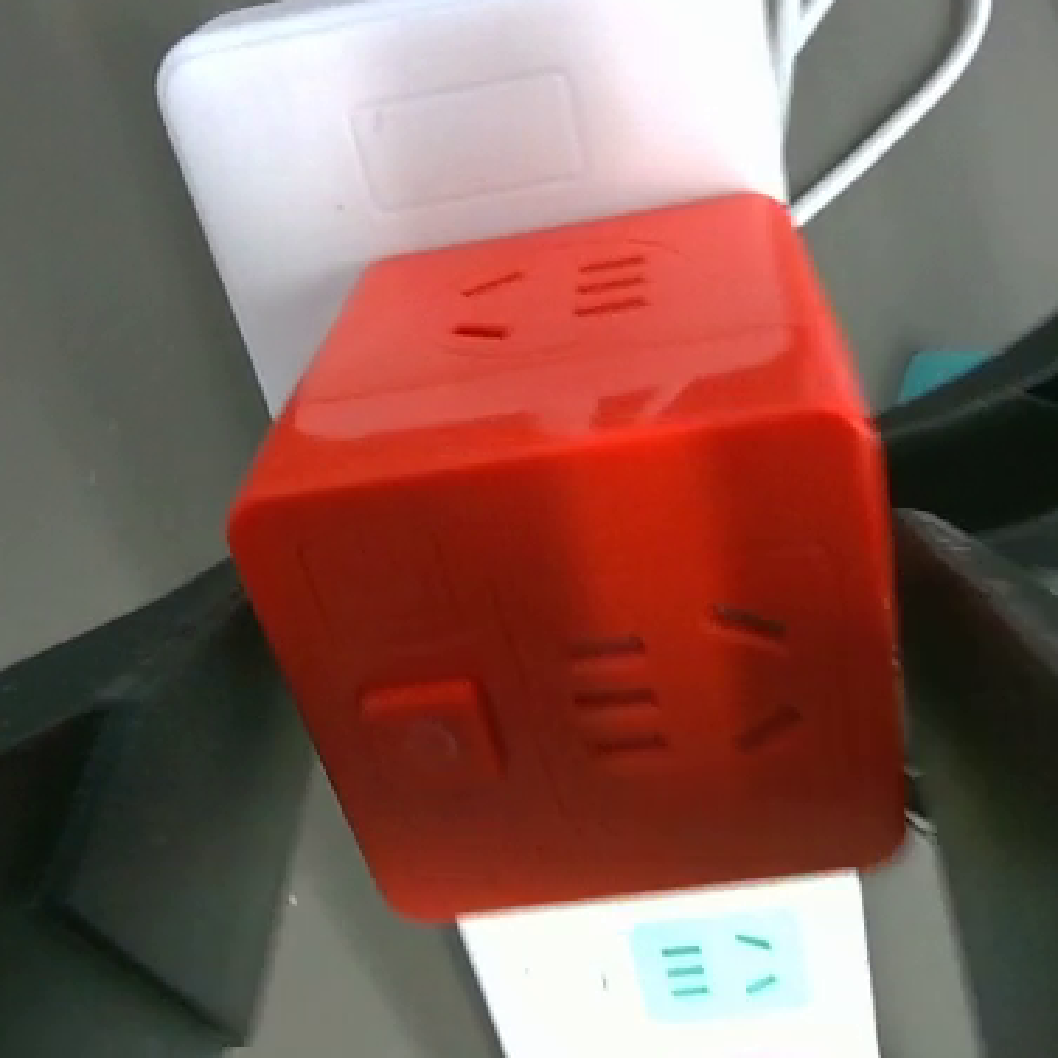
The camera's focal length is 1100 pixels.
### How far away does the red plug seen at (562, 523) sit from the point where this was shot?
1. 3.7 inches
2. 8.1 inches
1.

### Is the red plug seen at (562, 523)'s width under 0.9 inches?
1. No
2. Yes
1.

